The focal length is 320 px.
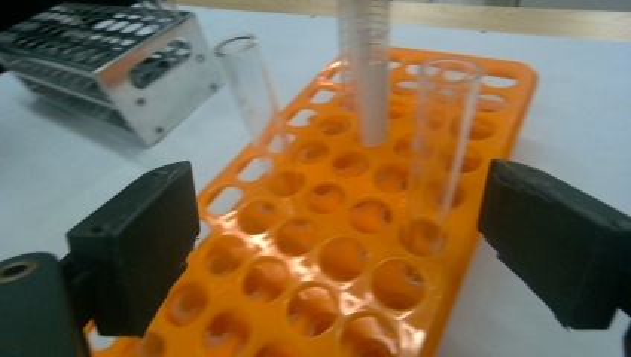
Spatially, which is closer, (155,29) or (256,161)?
(256,161)

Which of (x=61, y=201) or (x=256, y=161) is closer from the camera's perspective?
(x=256, y=161)

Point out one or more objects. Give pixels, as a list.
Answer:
- uncapped clear tube [441,149]

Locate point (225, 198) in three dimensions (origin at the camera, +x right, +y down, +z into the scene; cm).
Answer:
(-4.7, 1.1, 17.1)

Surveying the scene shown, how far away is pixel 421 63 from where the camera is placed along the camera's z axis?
0.204 meters

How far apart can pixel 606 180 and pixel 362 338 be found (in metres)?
0.170

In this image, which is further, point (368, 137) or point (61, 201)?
point (61, 201)

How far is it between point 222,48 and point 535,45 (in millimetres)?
280

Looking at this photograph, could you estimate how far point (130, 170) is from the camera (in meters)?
0.268

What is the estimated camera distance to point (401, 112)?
0.573 ft

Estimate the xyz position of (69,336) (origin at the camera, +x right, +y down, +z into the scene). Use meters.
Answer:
(-0.035, 0.023, 0.046)

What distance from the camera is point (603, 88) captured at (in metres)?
0.223

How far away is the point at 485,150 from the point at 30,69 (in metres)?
0.419

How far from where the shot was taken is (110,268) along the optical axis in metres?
0.063

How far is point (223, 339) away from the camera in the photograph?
11.5 centimetres

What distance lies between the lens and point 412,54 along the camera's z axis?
0.210 metres

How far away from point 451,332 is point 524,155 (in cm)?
12.2

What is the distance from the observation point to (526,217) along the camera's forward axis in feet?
0.245
